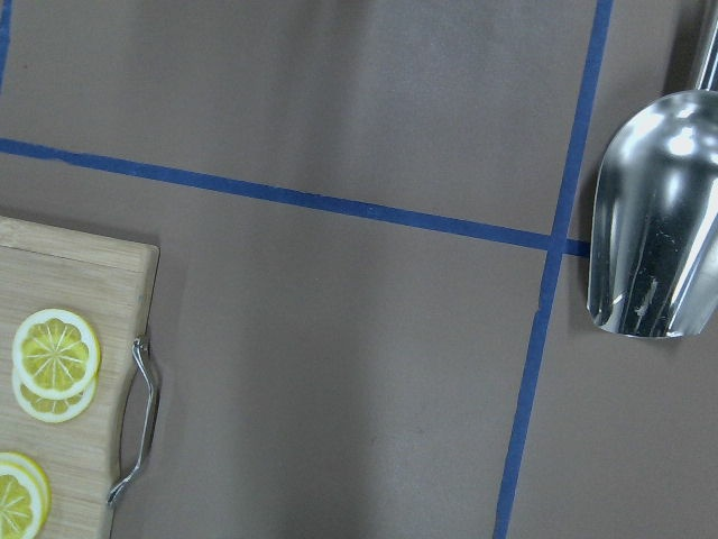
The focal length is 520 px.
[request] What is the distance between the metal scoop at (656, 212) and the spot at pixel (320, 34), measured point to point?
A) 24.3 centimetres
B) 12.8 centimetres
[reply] A
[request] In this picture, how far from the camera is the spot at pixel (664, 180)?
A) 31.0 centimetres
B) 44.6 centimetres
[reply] A
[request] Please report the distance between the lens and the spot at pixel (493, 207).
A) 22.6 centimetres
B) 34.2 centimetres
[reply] B
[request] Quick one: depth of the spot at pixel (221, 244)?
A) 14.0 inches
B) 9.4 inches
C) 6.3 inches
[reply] A
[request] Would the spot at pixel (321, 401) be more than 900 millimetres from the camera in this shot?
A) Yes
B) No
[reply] B
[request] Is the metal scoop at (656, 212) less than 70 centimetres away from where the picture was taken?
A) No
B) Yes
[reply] B
